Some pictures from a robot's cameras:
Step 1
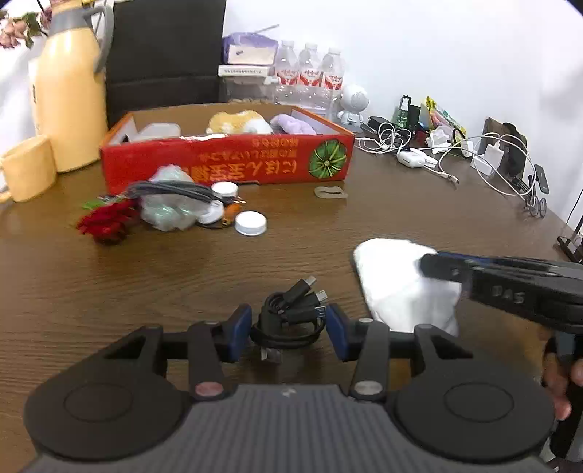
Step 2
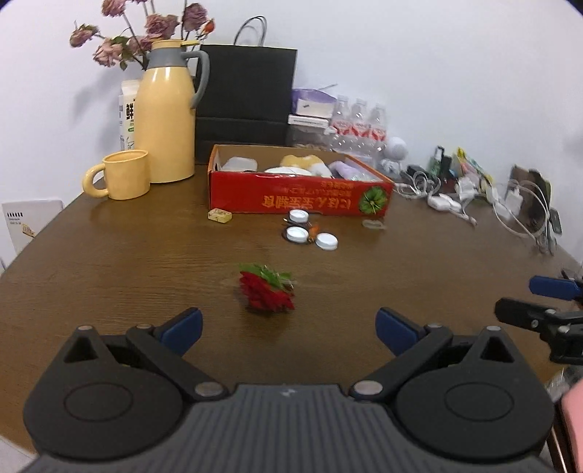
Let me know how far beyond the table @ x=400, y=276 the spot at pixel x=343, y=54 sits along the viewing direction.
About 306 mm.

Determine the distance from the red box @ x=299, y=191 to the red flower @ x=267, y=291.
About 235 mm.

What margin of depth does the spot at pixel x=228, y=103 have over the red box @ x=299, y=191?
About 168 mm.

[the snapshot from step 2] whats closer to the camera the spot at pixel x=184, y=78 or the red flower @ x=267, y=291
The red flower @ x=267, y=291.

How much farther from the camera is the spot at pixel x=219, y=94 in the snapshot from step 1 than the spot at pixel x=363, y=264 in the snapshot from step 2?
148 mm.

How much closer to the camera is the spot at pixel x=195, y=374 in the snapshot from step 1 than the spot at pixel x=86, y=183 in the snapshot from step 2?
310 mm.

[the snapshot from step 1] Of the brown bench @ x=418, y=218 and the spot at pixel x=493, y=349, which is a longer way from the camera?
The brown bench @ x=418, y=218.

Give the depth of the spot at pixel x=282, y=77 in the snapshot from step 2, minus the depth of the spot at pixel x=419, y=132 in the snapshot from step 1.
-156 mm.

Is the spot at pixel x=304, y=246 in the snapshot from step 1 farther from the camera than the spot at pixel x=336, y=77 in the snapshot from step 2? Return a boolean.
False

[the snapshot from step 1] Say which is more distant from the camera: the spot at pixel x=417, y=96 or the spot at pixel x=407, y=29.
The spot at pixel x=417, y=96.

